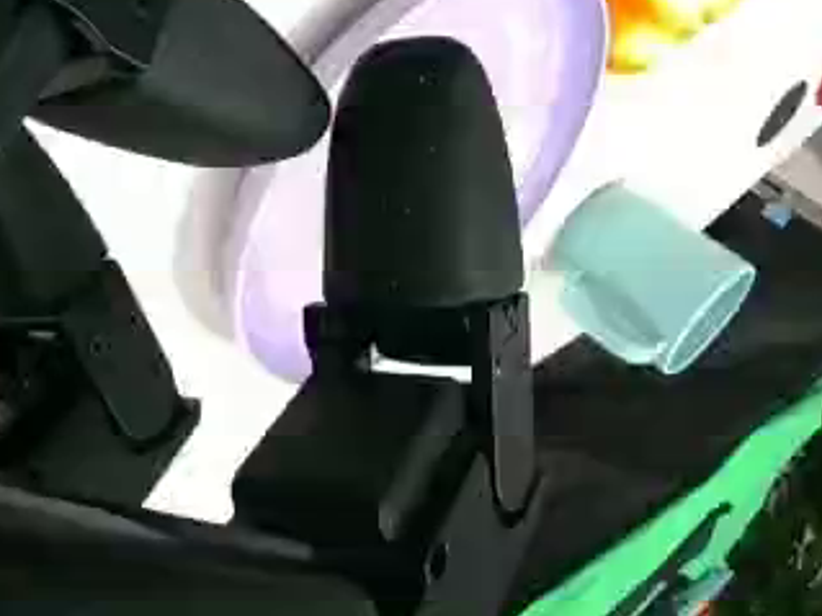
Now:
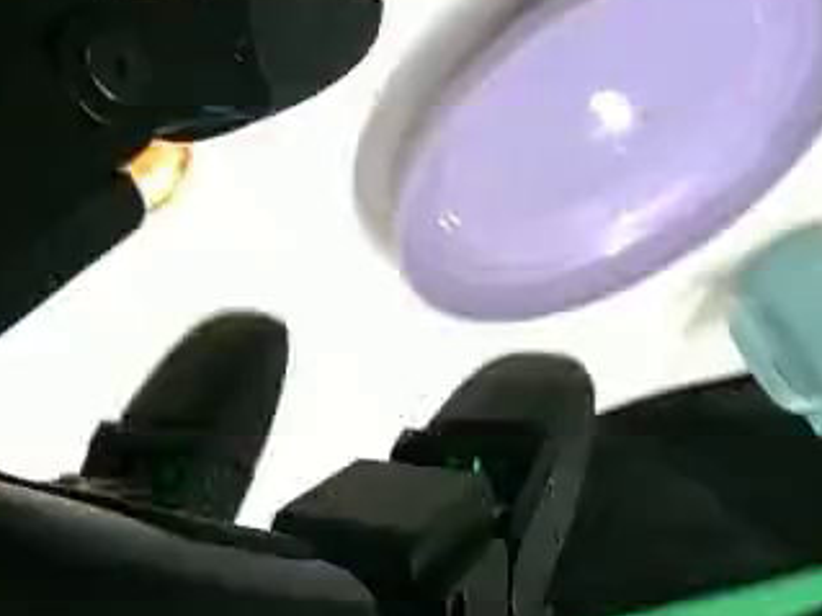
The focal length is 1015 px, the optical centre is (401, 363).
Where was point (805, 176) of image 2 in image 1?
[587, 147]
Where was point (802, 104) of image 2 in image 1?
[567, 88]
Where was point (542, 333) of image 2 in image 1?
hidden
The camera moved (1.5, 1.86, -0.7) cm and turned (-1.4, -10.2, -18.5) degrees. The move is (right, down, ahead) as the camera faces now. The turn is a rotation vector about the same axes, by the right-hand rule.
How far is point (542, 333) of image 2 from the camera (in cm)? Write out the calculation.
Match in image 1: hidden, so can't triangulate
Depth by eye: about 52.3 cm
